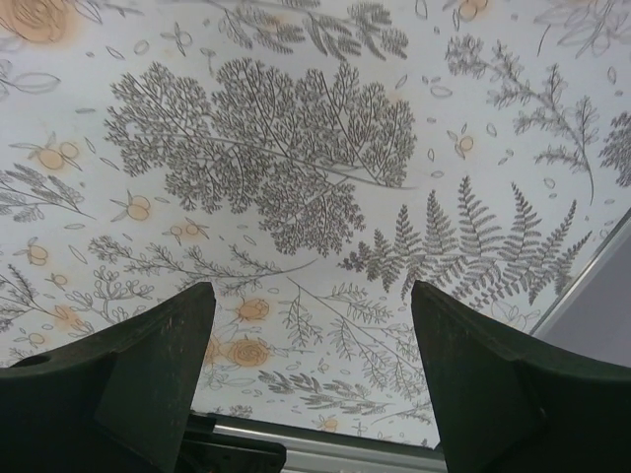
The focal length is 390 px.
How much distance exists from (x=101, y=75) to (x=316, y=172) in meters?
0.112

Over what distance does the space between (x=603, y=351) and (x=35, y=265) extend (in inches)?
14.85

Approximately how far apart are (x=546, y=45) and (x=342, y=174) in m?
0.115

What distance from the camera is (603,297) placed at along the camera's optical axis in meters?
0.275

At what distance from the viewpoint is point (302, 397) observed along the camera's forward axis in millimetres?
298

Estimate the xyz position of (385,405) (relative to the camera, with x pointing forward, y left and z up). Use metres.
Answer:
(0.310, -0.056, -0.133)

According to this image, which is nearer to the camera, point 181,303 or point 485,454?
point 485,454

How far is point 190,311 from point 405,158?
139mm

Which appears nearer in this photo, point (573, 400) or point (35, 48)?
point (573, 400)

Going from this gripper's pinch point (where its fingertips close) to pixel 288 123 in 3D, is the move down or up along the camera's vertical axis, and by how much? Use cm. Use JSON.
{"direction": "up", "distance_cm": 7.8}

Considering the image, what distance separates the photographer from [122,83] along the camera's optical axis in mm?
179

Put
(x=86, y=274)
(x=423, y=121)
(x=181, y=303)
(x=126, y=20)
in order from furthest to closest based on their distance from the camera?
(x=86, y=274), (x=423, y=121), (x=126, y=20), (x=181, y=303)

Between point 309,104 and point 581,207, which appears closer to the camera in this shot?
point 309,104

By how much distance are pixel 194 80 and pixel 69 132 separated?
0.224ft

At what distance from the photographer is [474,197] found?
22.2cm

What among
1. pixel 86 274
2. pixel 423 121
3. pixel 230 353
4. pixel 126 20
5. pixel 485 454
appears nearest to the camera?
pixel 485 454

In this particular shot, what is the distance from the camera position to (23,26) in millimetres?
165

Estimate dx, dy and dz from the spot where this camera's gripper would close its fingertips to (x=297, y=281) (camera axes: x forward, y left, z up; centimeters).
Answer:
(9.4, 1.0, -0.6)

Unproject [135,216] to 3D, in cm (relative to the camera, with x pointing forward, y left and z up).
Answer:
(21.3, 10.0, 1.4)

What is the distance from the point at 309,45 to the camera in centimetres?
17.7

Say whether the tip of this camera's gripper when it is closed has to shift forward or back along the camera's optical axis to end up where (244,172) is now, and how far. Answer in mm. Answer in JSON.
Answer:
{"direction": "forward", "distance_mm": 56}

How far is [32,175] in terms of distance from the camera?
198 millimetres

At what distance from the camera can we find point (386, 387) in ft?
0.983

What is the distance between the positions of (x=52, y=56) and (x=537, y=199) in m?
0.261

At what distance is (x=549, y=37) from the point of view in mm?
182

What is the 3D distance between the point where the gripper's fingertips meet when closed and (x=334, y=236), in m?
0.083

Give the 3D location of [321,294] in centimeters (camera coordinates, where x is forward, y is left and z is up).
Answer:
(24.9, -0.4, -3.4)
